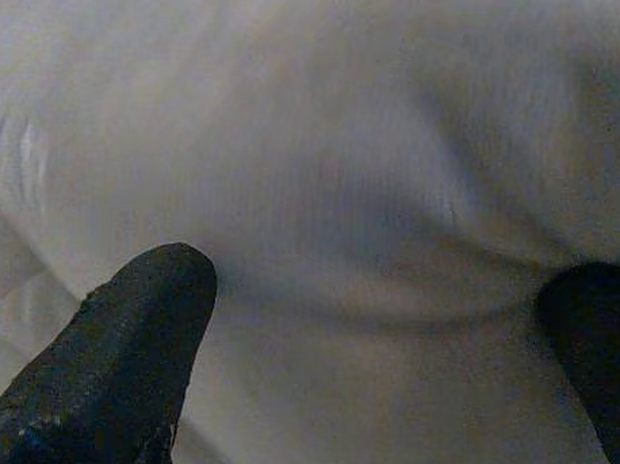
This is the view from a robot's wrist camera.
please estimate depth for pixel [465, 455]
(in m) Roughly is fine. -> 0.11 m.
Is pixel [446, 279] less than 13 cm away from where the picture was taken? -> Yes.
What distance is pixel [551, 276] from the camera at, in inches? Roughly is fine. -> 4 in.
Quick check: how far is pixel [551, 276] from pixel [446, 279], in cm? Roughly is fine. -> 2 cm.
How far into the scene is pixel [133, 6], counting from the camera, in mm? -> 142 mm.
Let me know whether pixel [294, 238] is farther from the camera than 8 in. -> No.
